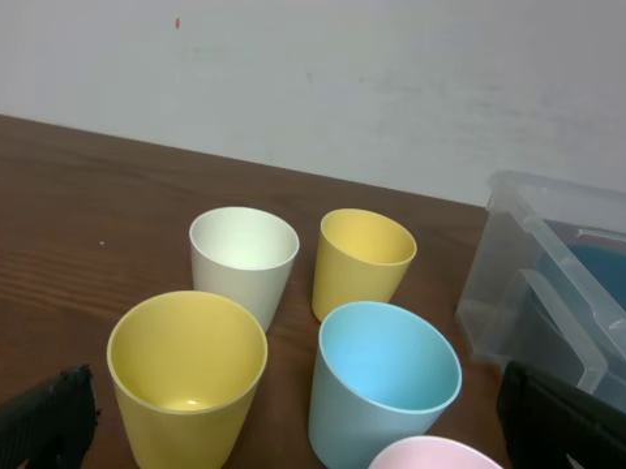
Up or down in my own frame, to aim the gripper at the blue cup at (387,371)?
down

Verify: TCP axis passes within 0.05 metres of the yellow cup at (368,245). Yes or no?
No.

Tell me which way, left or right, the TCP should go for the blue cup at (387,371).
right

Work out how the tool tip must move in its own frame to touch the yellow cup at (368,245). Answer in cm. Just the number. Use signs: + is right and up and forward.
7, -9, 25

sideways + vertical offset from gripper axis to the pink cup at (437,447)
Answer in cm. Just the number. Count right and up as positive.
7, -11

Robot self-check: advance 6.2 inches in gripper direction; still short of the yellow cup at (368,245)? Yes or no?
Yes.

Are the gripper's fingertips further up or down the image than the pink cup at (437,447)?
Up.

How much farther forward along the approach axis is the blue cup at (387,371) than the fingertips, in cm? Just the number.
13

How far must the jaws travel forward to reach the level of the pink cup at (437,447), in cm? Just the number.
7

